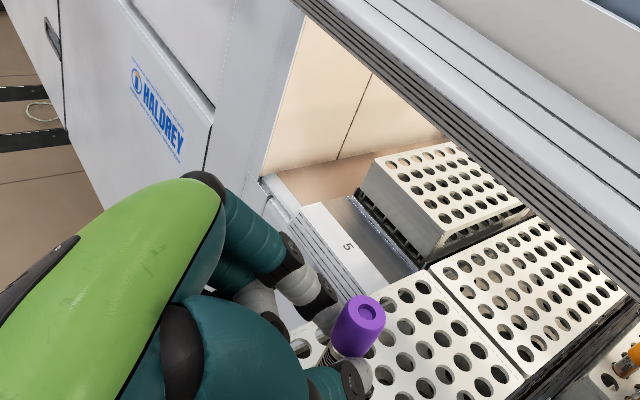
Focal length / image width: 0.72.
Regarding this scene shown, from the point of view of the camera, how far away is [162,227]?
0.355 feet

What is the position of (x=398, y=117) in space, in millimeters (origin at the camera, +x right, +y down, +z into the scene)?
(117, -123, 695)

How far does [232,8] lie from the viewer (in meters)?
0.586

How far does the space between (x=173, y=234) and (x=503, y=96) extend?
0.774 feet

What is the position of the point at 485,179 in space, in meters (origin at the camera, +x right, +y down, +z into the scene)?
(0.187, -0.023, 0.528)

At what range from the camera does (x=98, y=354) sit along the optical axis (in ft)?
0.252

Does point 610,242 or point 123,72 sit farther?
point 123,72

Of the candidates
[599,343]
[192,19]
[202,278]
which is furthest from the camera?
[192,19]

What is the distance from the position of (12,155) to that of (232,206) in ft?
5.546

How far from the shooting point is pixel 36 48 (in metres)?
1.548

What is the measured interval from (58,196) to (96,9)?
71.2 cm

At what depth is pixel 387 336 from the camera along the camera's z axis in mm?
377

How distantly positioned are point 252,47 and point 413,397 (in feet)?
1.373

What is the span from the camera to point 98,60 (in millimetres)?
1035

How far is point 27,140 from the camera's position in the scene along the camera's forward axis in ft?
5.185

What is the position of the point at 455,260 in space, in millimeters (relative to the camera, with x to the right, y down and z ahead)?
(119, 53, 409)

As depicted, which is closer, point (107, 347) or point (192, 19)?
point (107, 347)

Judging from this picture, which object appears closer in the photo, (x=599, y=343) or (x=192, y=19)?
(x=599, y=343)

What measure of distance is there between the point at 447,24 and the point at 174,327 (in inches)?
11.37

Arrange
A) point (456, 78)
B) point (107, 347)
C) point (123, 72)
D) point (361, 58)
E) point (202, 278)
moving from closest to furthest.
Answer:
point (107, 347) → point (202, 278) → point (456, 78) → point (361, 58) → point (123, 72)

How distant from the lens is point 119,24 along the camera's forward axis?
2.894 ft

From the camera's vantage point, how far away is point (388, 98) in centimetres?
64.5

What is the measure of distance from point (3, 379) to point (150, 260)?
0.112ft
